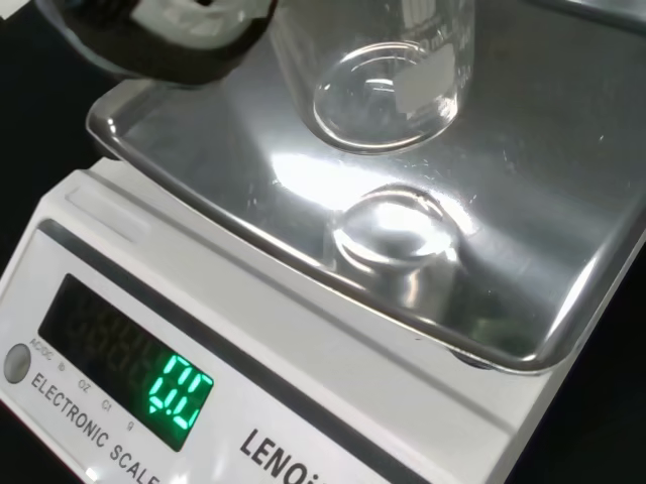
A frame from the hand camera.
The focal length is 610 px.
Q: the green display @ column 151, row 380, width
I need it in millimetres.
A: 25 mm
Q: how far away is the green display @ column 151, row 380 from the camera in this shot
I need it in millimetres.
A: 202 mm
Q: Along the viewing direction, how far away is the electronic balance? I need it in millimetres.
A: 195 mm
